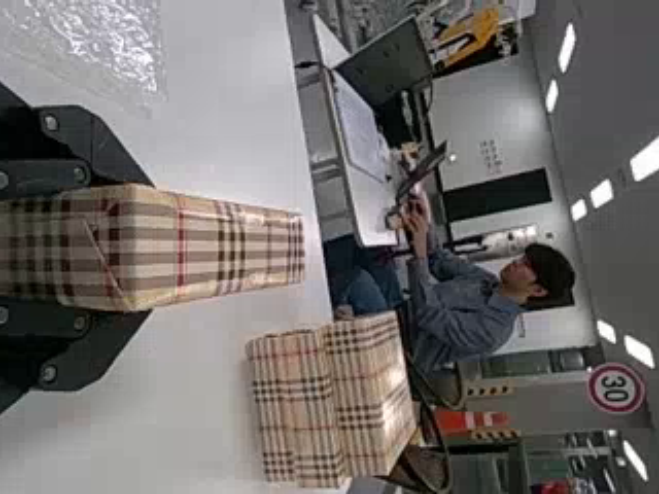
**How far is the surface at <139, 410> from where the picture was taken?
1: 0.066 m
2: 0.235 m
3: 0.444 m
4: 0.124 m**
2

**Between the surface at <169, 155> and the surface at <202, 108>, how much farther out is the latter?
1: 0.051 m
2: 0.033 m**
1

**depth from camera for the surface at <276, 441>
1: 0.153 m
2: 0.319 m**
2

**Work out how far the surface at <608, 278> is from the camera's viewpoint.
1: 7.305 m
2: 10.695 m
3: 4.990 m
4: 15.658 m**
1

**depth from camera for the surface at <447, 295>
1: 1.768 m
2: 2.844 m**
1

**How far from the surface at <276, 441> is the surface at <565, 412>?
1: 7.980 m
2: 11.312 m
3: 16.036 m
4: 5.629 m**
1

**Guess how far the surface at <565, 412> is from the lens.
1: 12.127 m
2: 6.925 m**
2

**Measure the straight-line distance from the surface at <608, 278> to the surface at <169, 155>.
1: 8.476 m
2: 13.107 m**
1

